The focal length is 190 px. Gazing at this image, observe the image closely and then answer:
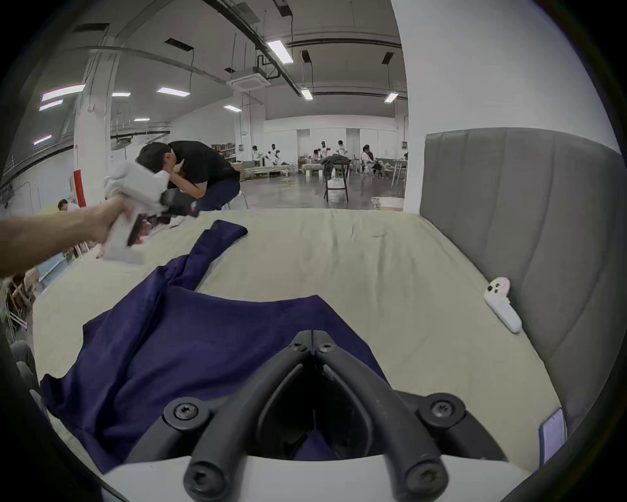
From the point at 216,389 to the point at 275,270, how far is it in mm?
277

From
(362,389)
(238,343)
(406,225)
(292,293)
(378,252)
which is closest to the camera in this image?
(362,389)

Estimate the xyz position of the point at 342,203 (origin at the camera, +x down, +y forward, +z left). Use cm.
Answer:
(-77.7, 293.9, -46.8)

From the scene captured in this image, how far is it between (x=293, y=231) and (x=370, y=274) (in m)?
0.314

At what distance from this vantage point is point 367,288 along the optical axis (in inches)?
13.79

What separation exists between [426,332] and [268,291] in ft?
0.955

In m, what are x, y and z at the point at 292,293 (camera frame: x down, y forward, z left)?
(0.079, 0.345, 0.040)

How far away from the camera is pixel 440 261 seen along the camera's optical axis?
415mm

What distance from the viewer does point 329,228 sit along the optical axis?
2.051 ft

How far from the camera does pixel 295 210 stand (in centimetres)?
84.6

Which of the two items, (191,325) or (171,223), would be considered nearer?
(191,325)

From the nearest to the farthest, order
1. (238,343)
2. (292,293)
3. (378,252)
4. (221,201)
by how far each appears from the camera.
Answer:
(238,343) < (292,293) < (378,252) < (221,201)

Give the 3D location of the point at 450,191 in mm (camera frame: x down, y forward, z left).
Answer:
(-204, 502, -467)

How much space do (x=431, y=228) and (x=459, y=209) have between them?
0.166 meters

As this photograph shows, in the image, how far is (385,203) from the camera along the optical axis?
2.807 metres

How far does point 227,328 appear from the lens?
243 millimetres

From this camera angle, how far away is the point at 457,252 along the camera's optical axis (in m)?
0.454

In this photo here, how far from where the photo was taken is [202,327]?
0.238 metres

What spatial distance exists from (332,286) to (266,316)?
5.78 inches

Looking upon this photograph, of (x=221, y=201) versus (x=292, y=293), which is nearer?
(x=292, y=293)

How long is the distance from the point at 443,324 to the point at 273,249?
43.5 cm

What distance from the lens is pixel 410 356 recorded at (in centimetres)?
21.2

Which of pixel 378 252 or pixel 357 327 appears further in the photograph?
pixel 378 252
